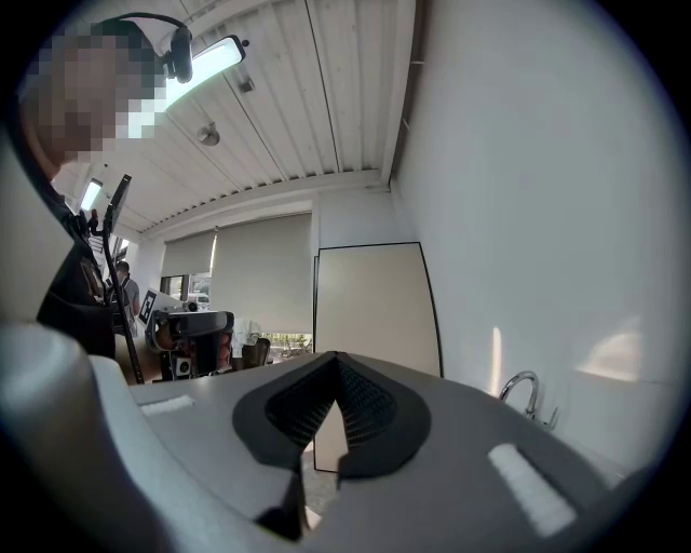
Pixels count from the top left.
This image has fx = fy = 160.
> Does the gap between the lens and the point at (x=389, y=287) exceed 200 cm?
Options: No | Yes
No
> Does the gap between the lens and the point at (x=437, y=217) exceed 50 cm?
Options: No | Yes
Yes
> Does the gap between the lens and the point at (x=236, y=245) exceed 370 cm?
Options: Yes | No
No
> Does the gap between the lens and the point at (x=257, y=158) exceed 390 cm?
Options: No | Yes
No
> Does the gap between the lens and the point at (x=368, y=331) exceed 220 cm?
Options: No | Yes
No
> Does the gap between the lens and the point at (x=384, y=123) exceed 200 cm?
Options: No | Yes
No
